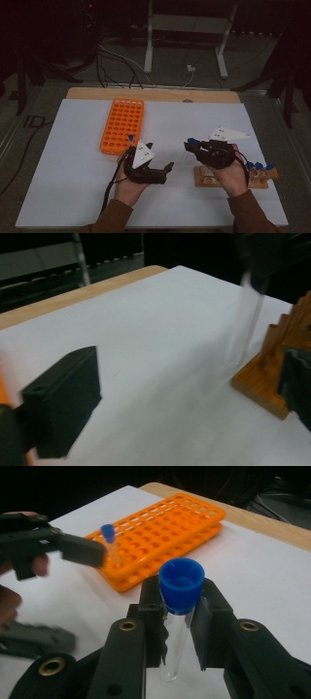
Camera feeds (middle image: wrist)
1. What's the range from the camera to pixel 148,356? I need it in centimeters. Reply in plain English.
The camera sees pixel 148,356 at a depth of 29.3 centimeters.
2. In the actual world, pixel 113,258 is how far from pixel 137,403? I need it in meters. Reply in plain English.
The vector from pixel 113,258 to pixel 137,403 has a length of 2.366 meters.
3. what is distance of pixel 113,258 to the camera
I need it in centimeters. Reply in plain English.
In camera coordinates, pixel 113,258 has a depth of 231.4 centimeters.
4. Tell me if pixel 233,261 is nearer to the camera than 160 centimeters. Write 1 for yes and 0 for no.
1
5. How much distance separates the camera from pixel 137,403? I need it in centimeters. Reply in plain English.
In camera coordinates, pixel 137,403 has a depth of 23.5 centimeters.
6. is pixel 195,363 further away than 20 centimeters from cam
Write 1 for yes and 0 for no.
1
